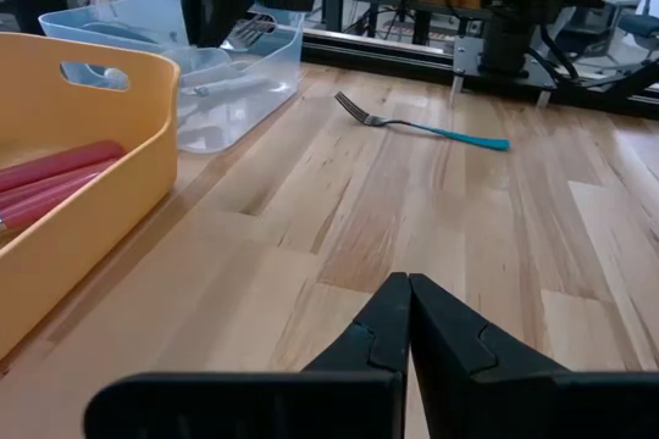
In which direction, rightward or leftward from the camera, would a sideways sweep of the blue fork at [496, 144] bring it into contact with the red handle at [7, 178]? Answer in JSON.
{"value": "leftward"}
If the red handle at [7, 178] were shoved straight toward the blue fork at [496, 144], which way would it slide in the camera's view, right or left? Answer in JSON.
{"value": "right"}
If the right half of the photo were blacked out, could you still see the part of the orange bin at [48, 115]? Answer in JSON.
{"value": "yes"}
